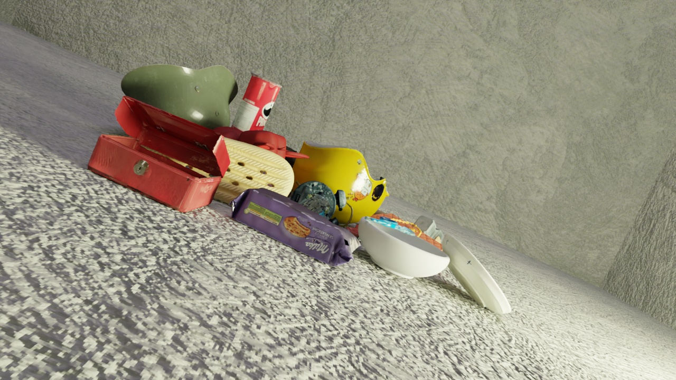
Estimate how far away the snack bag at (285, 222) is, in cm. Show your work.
Edges: (235, 198), (352, 257)
Physical size across the view ≈ 20.6 cm
Size in the image = √((352 − 235)² + (257 − 198)²) = 131 px
Focal length ≈ 480 px
Distance from the camera = focal length × physical size / size in the image = 480 × 20.6 / 131 = 75.5 cm
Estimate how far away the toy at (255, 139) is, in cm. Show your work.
Edges: (218, 126), (307, 158)
Physical size across the view ≈ 18.7 cm
Size in the image = √((307 − 218)² + (158 − 126)²) = 95 px
Distance from the camera = focal length × physical size / size in the image = 480 × 18.7 / 95 = 94.5 cm
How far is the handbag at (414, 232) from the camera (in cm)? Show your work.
Edges: (373, 214), (441, 246)
Physical size across the view ≈ 17.2 cm
Size in the image = √((441 − 373)² + (246 − 214)²) = 75 px
Distance from the camera = focal length × physical size / size in the image = 480 × 17.2 / 75 = 110.1 cm
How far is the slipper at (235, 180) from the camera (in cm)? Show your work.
Edges: (168, 158), (293, 182)
Physical size across the view ≈ 22.3 cm
Size in the image = √((293 − 168)² + (182 − 158)²) = 127 px
Distance from the camera = focal length × physical size / size in the image = 480 × 22.3 / 127 = 84.3 cm
